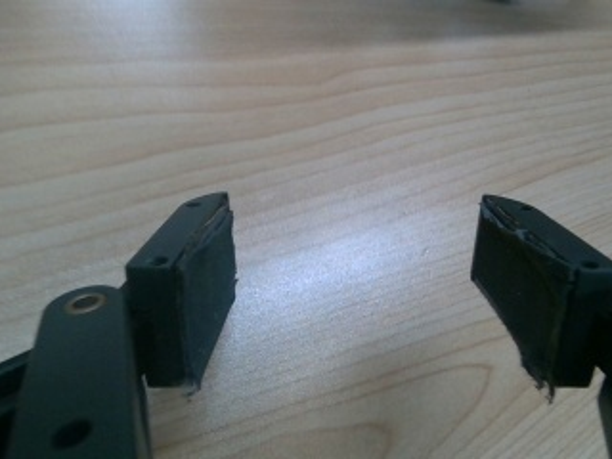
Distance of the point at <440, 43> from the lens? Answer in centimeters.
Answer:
approximately 21.0 cm
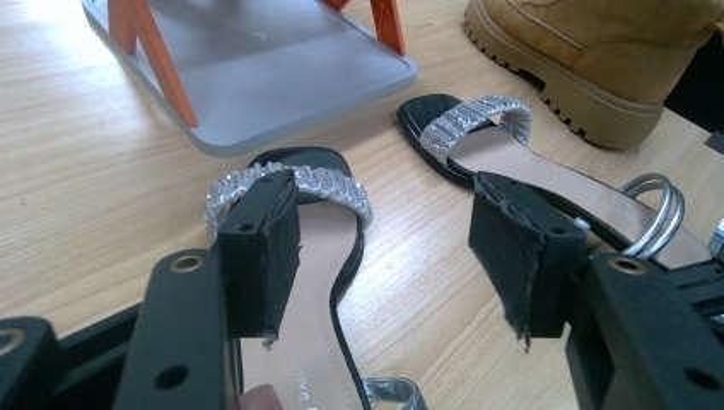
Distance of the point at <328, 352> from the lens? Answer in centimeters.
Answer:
approximately 16.3 cm
